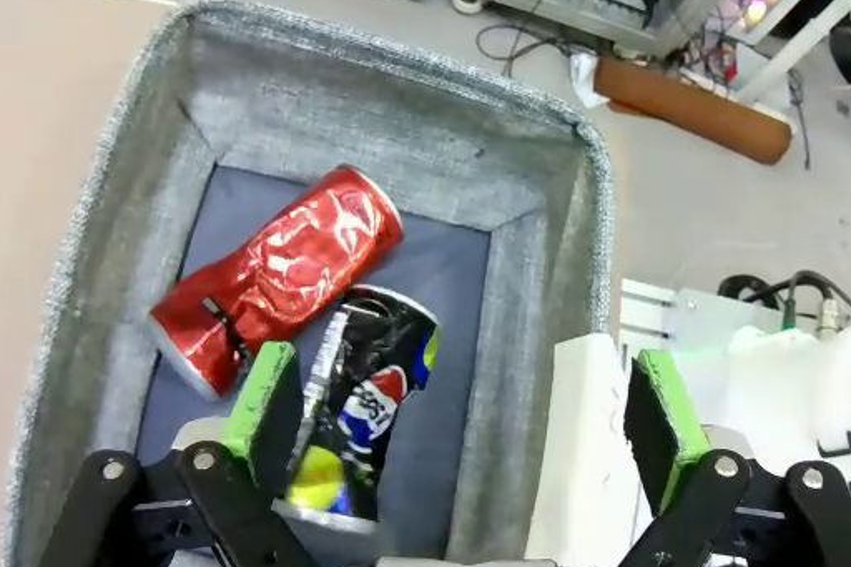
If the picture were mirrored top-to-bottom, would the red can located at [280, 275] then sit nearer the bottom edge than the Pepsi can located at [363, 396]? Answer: Yes
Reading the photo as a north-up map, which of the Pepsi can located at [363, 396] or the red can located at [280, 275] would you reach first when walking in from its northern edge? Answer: The red can
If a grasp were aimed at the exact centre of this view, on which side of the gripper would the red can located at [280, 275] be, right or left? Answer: Left
